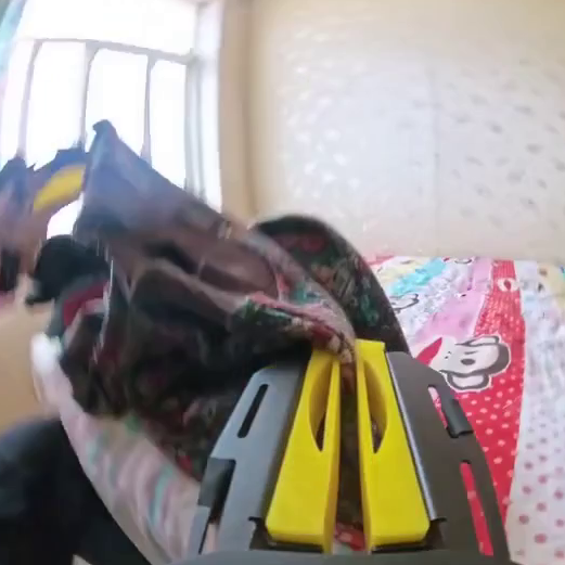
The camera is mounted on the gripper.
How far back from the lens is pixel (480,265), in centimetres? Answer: 133.5
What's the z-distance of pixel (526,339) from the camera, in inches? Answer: 18.9
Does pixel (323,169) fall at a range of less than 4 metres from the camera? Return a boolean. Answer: True
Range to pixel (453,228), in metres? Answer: 1.582
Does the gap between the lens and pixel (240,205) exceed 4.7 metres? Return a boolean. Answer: False
